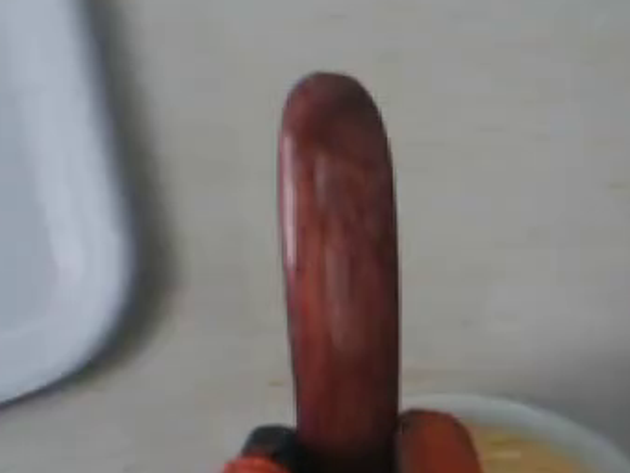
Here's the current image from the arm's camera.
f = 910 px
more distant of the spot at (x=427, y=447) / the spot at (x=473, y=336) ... spot at (x=473, y=336)
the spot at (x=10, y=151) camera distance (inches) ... 10.2
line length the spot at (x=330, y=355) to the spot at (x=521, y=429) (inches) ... 4.4
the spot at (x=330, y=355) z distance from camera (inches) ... 4.0
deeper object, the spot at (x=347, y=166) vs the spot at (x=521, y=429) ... spot at (x=521, y=429)
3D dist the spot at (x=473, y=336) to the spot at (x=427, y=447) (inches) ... 5.8
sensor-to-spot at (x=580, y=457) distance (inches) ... 7.9
